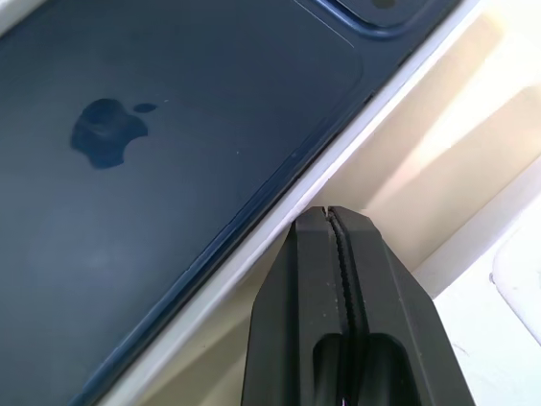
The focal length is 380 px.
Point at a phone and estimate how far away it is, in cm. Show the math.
Pixel: (166, 95)
Endpoints: (34, 12), (260, 217)
Size in pixels = sqrt((260 - 34)**2 + (217 - 12)**2) = 305 px
Actual size ~ 7.0 cm
Distance = focal length * actual size / size in pixels = 380 * 7.0 / 305 = 8.7 cm
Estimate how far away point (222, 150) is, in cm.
8.3
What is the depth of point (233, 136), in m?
0.084
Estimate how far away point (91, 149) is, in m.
0.081
